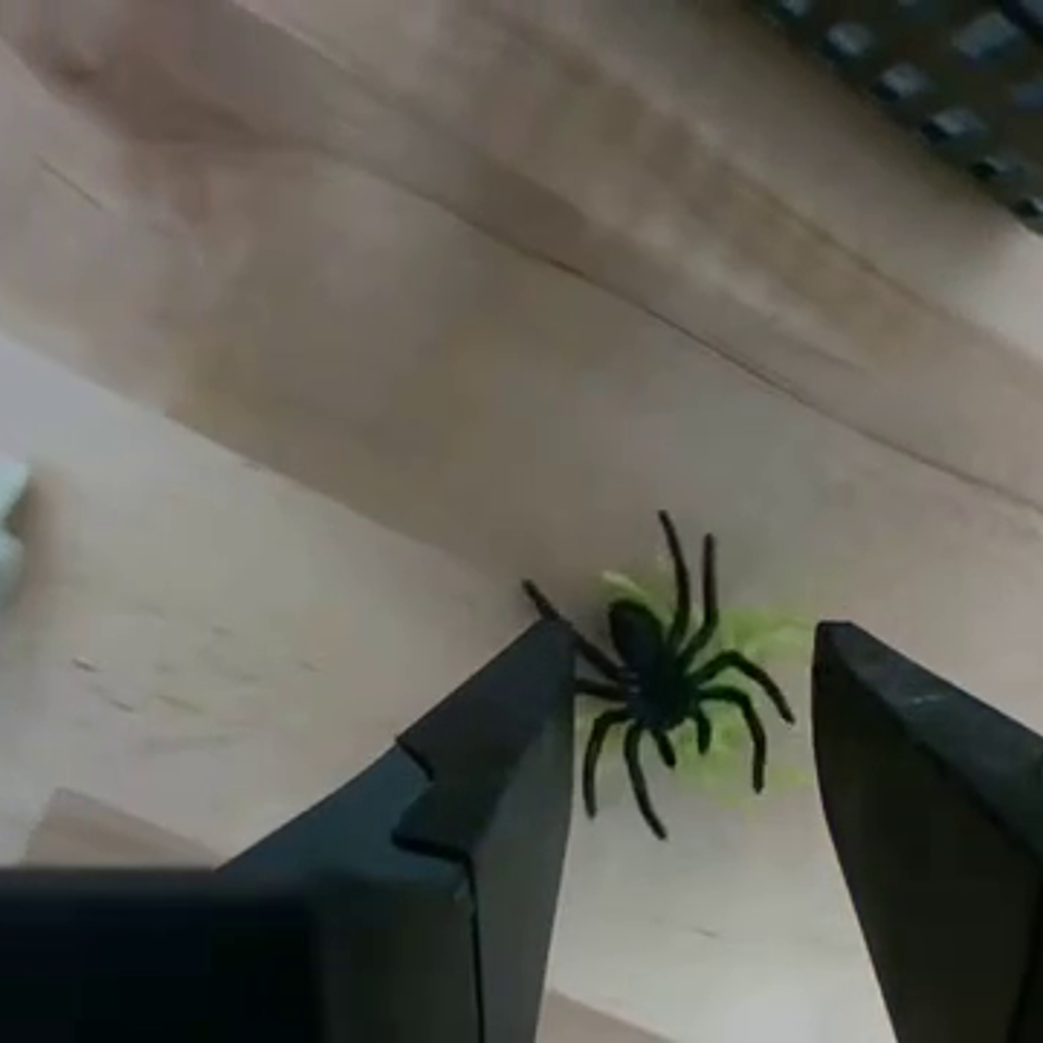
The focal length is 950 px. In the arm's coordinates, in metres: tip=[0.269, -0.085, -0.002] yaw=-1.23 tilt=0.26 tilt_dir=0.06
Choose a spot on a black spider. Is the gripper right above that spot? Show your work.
Black spider: at (664, 696)
Where the gripper would land: (704, 654)
Error right in the image ~ -0.005 m
Error up in the image ~ -0.005 m
Image right, in the arm's axes = (cos(yaw), sin(yaw)) = (cos(-1.23), sin(-1.23)) = (0.334, -0.942)
Image up, in the arm's axes = (-sin(yaw), cos(yaw)) = (0.942, 0.334)
Move = error right * image right + error up * image up = -0.005 * (0.334, -0.942) + (-0.005) * (0.942, 0.334) = (-0.006, 0.003) m
Goal = tip + move = (0.269, -0.085) + (-0.006, 0.003) = (0.263, -0.082) m
Length of the move = sqrt((-0.006)**2 + 0.003**2) = 0.007 m
Lined up (within 0.02 m)? 0.007 < 0.02, so yes
